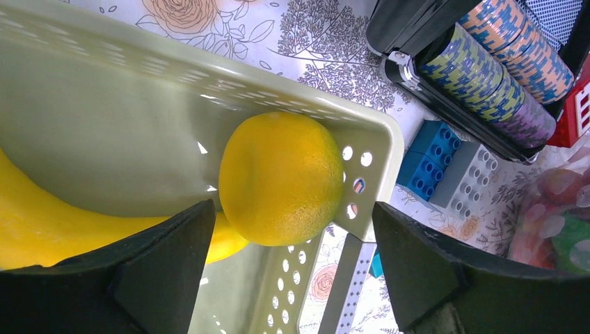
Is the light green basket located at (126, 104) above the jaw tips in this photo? Yes.
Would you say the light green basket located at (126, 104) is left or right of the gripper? Left, judging by the image.
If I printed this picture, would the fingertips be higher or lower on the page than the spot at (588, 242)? In the picture, the fingertips appear higher than the spot at (588, 242).
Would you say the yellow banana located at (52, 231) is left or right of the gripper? Left, judging by the image.
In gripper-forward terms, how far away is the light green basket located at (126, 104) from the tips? Around 1.9 in forward.
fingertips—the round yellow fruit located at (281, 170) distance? The gap is 0.8 in.
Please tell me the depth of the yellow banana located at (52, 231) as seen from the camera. 5.1 in, roughly.
